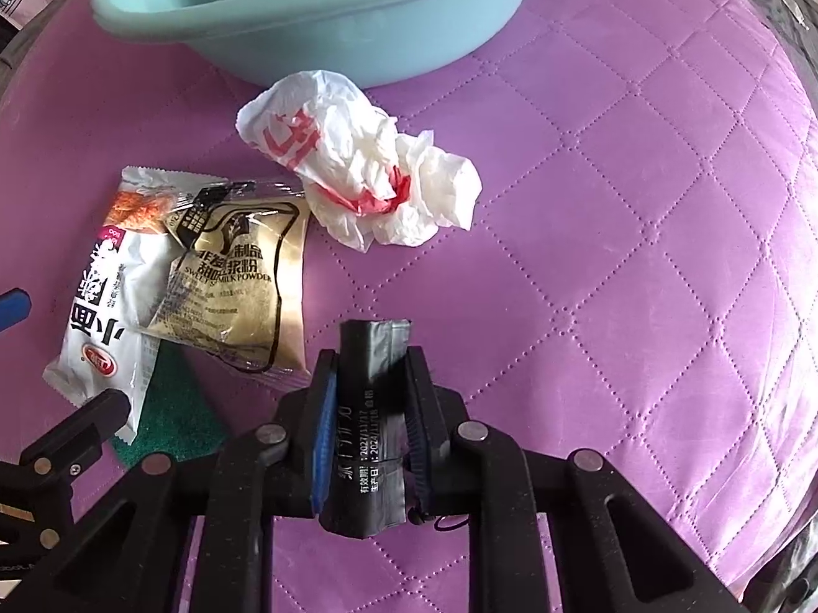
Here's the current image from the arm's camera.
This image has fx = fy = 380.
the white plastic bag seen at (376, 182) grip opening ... 0.047 m.
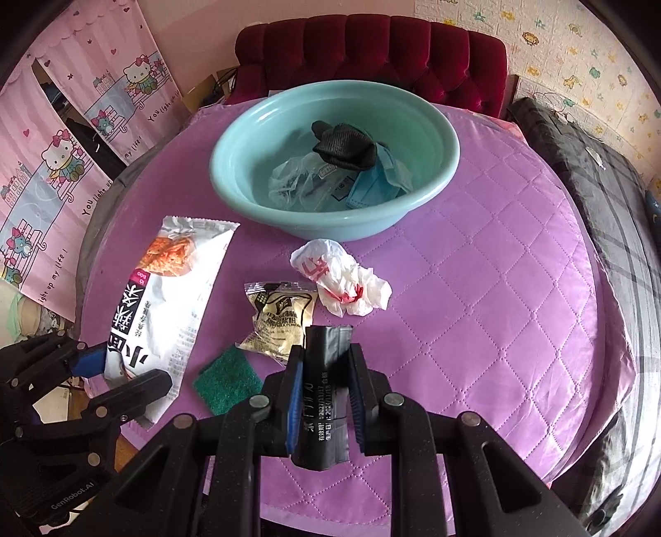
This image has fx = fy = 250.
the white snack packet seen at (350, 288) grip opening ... 0.048 m.
